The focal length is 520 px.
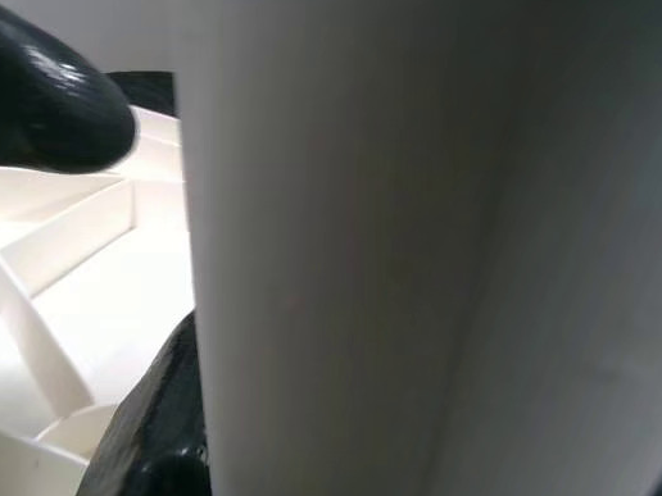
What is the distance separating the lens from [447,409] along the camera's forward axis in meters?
0.060

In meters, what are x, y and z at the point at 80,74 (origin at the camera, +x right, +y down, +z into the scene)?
(-0.044, -0.030, 0.088)

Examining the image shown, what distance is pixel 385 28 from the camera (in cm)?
4.4

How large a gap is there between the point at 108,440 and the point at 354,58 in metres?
0.053

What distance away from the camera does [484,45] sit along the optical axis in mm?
44

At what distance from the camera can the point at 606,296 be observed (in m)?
0.054

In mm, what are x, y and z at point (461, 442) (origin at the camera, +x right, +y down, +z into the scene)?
(15, 23, 62)

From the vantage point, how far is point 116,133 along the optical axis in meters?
0.091

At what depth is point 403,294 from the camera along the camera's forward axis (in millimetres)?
54

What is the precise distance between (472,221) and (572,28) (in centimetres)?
1.8

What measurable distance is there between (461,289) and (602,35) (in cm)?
2.6

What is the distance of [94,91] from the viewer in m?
0.089

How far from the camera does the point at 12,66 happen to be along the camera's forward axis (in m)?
0.082

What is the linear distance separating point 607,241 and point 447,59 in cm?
2.4

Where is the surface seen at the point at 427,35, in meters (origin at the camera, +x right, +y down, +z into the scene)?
(0.008, -0.018, 0.044)

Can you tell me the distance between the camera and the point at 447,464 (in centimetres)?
6.3

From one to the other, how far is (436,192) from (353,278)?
0.012 m
